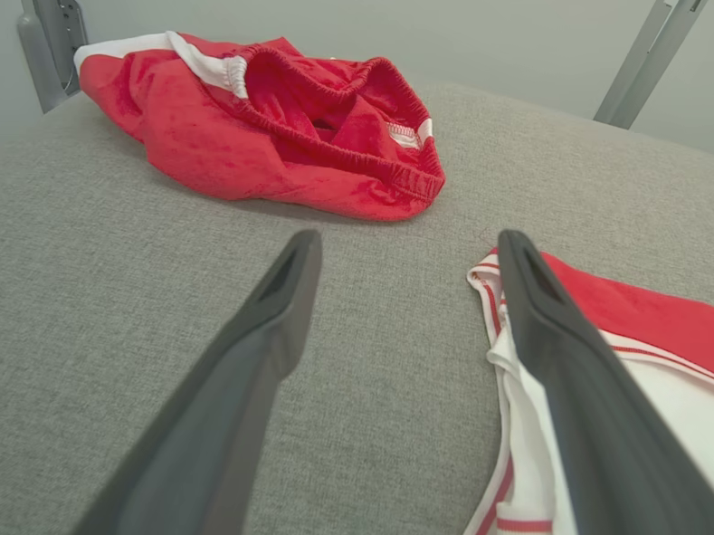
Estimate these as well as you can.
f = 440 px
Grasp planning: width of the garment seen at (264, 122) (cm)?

9 centimetres, roughly.

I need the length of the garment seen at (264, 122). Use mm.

Roughly 231 millimetres at its longest.

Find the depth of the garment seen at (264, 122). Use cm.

Looks like 27 centimetres.

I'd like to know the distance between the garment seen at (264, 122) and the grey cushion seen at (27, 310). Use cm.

About 15 centimetres apart.

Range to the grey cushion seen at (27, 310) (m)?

0.20 metres, roughly.

